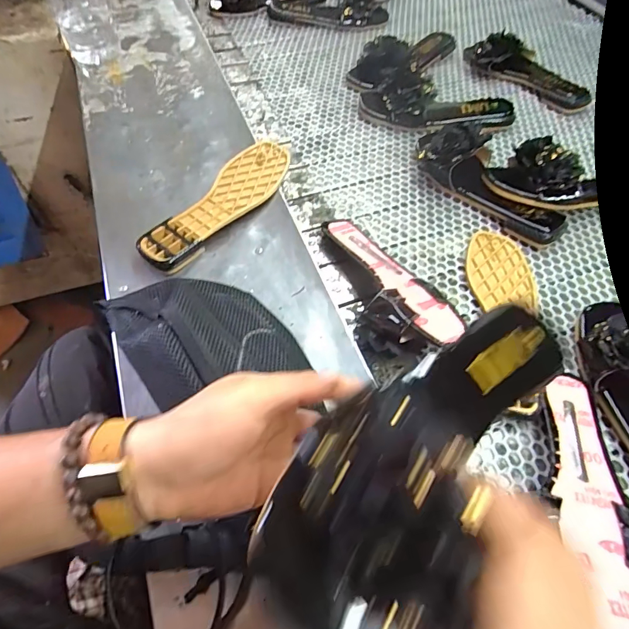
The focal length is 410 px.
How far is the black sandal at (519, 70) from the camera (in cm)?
74.8
